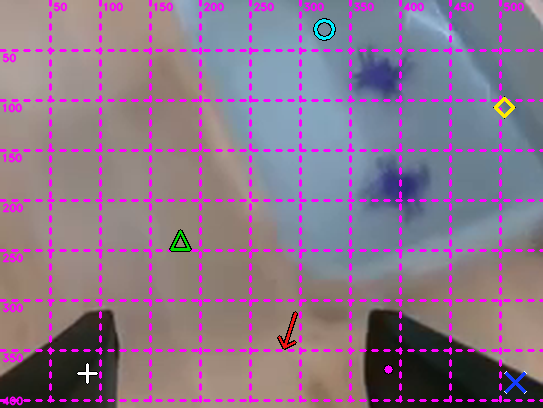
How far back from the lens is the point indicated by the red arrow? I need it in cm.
30.8 centimeters
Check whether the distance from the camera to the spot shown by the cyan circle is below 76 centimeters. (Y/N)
Y
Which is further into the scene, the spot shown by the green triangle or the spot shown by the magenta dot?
the spot shown by the green triangle
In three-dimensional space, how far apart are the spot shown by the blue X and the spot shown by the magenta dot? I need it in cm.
1.9 centimeters
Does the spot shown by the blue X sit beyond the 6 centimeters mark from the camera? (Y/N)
Y
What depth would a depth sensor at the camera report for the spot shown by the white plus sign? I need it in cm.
7.9 centimeters
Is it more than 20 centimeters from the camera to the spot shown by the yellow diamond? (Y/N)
Y
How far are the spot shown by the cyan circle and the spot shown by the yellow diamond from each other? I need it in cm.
9.4 centimeters
